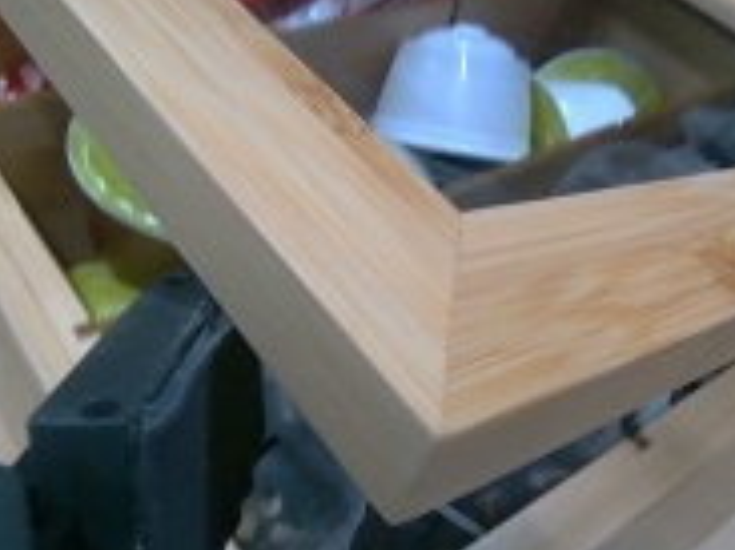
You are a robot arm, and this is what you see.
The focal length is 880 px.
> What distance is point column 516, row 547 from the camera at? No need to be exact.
13 centimetres
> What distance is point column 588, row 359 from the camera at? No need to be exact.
8 centimetres
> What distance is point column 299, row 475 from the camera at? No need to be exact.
16 centimetres
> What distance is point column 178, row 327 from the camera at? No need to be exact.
8 centimetres
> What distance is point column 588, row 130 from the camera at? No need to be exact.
21 centimetres
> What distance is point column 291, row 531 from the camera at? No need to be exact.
15 centimetres
